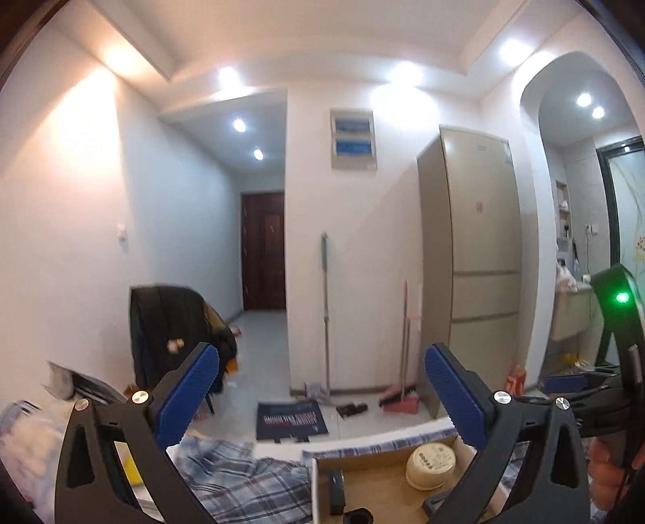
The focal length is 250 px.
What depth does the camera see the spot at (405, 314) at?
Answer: 140.9 cm.
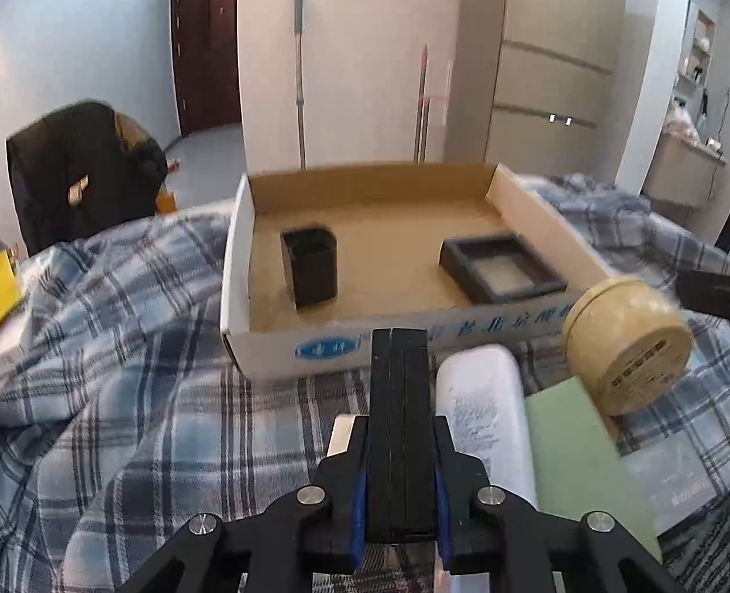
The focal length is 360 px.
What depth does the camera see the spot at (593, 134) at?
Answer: 116.0 cm.
